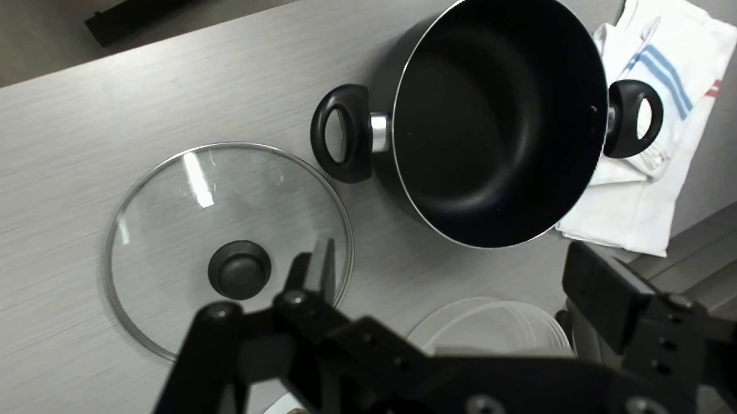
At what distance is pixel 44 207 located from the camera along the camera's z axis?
377 mm

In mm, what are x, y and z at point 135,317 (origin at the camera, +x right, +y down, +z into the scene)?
(-232, 108, 418)

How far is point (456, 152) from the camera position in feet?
1.631

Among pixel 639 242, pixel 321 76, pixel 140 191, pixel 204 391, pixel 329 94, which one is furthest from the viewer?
pixel 639 242

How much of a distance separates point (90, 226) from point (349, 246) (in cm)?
25.1

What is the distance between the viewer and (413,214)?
39.5cm

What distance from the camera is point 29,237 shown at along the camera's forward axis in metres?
0.378

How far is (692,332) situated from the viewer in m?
0.100

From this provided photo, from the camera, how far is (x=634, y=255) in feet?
2.098

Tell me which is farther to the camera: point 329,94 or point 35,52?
point 35,52

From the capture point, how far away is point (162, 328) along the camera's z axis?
42.8 cm

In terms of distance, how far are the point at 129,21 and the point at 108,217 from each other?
3.063 feet

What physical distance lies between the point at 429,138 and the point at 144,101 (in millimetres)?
292

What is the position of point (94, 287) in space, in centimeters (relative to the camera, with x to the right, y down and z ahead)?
(-26.1, 7.6, 40.2)

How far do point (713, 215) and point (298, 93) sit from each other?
0.684 meters

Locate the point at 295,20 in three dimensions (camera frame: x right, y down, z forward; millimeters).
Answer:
(-72, -185, 415)

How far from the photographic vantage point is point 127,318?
417 millimetres

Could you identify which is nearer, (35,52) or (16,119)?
(16,119)

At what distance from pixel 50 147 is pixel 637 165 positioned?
67.5 centimetres

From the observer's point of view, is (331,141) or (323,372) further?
(331,141)

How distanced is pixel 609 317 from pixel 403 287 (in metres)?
0.382

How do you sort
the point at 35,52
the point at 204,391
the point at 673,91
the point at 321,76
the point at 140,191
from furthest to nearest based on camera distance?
the point at 35,52 → the point at 673,91 → the point at 321,76 → the point at 140,191 → the point at 204,391

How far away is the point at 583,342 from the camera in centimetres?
55.1
